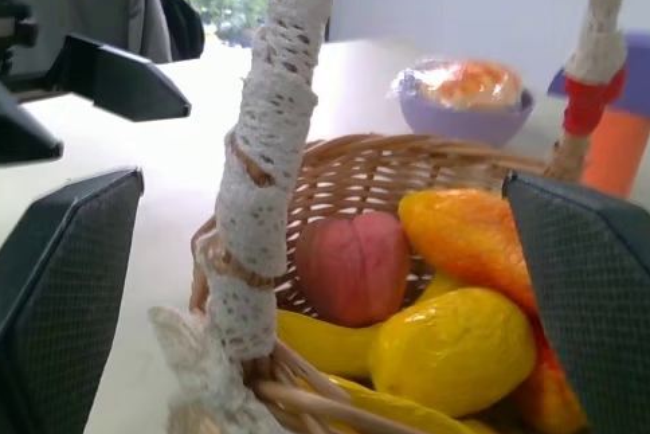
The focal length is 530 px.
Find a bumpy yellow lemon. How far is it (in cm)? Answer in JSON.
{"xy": [451, 354], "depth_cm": 20.2}
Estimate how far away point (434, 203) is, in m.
0.26
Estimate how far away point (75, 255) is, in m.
0.07
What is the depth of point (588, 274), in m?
0.07
